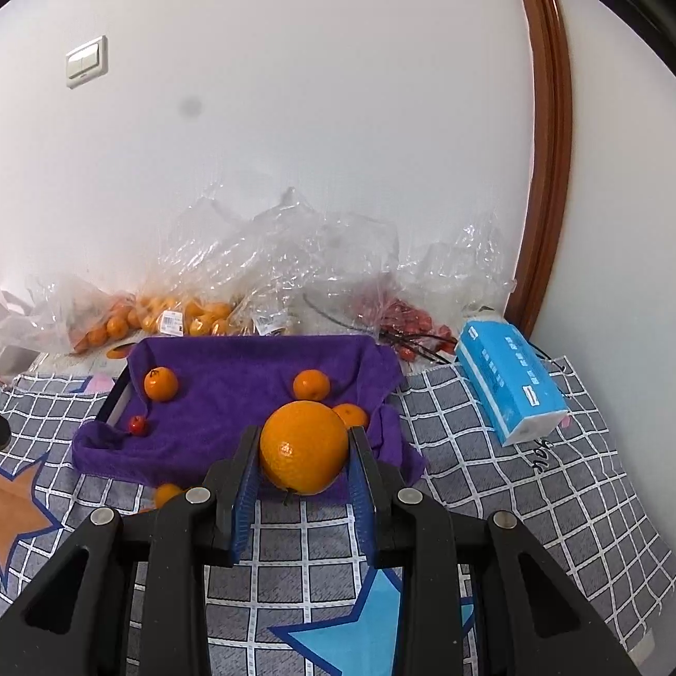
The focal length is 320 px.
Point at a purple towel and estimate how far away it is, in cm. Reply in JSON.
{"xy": [233, 381], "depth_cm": 39.6}
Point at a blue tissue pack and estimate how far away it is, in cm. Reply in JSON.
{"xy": [521, 400], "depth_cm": 27.4}
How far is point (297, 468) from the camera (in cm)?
9.6
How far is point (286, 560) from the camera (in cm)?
22.9
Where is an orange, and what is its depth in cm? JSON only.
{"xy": [302, 437], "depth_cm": 9.9}
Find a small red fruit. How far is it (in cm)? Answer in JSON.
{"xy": [137, 426], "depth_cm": 32.1}
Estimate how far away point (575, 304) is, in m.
0.400
